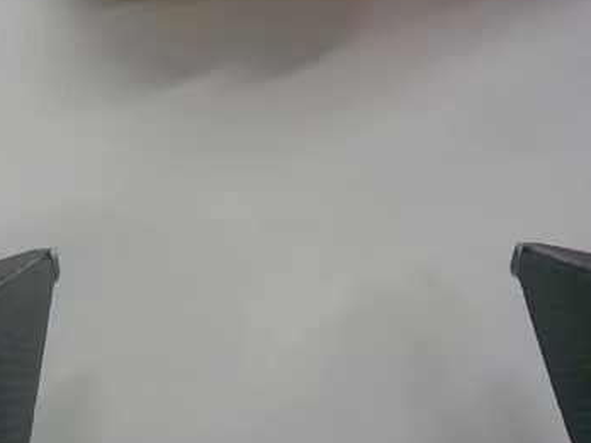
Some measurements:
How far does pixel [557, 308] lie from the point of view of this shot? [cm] 10 cm
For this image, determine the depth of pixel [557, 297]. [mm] 96 mm
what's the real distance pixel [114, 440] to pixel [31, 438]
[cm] 1 cm
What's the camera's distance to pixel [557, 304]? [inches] 4 in
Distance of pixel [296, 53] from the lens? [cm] 16 cm
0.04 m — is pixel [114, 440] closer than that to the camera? no
